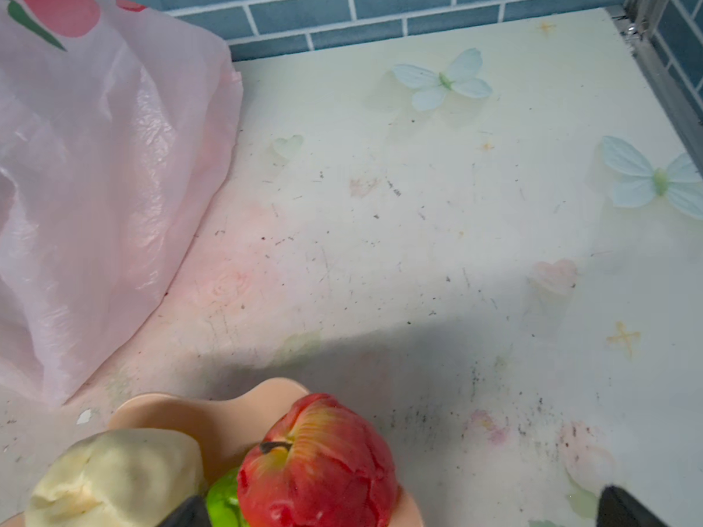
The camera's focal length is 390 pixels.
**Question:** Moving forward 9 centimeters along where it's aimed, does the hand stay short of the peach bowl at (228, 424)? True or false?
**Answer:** true

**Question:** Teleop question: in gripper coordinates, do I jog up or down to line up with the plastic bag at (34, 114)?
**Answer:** up

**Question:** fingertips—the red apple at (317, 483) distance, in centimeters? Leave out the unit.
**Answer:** 8.1

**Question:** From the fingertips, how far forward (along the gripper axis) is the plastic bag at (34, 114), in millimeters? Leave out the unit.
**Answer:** 200

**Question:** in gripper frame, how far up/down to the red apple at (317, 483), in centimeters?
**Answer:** down by 5.4

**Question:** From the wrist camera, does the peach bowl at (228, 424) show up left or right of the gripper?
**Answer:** left

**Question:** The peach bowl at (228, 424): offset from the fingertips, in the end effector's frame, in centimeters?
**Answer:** left by 10.7; down by 10.1; forward by 12.8

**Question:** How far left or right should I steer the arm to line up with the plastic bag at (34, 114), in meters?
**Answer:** left by 0.220

